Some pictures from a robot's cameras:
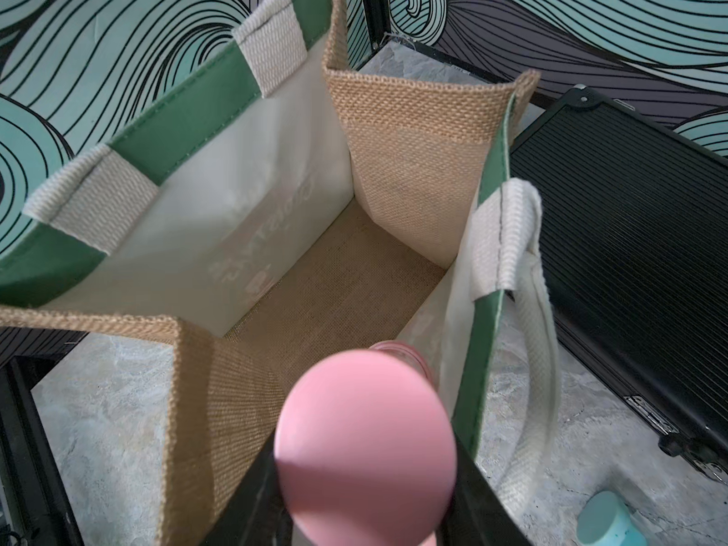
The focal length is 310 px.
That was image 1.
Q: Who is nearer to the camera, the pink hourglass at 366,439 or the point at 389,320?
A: the pink hourglass at 366,439
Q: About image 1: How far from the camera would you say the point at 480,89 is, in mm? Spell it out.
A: one hundred thirty-eight millimetres
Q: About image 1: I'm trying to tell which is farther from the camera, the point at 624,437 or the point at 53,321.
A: the point at 624,437
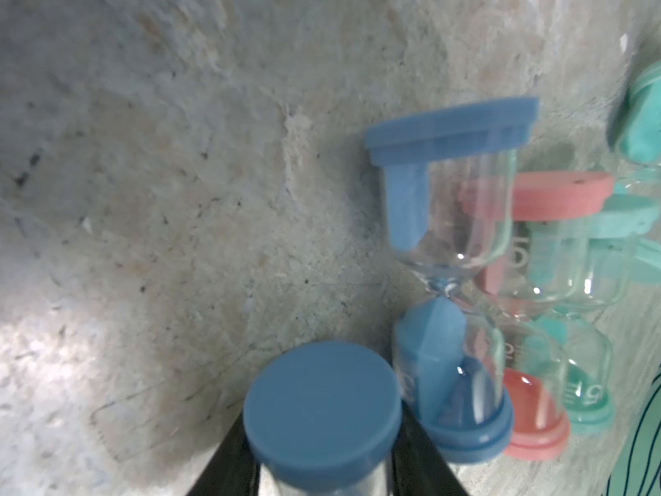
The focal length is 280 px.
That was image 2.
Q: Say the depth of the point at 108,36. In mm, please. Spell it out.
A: sixty-four millimetres
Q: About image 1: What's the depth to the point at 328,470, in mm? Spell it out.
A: seventy-three millimetres
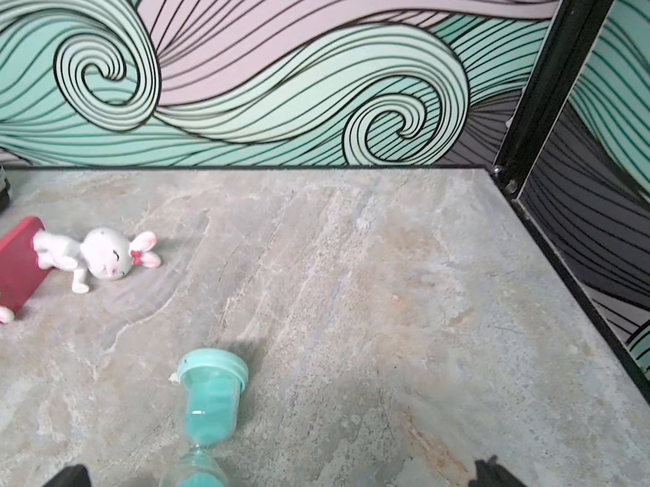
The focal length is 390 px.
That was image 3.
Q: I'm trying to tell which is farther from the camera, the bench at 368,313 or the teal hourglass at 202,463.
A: the bench
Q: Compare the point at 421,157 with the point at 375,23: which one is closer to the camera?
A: the point at 375,23
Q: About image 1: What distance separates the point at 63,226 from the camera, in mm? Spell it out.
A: one hundred thirty-two millimetres
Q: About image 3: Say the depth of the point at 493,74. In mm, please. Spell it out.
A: four hundred seventy-nine millimetres
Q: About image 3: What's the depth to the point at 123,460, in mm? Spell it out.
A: two hundred twelve millimetres
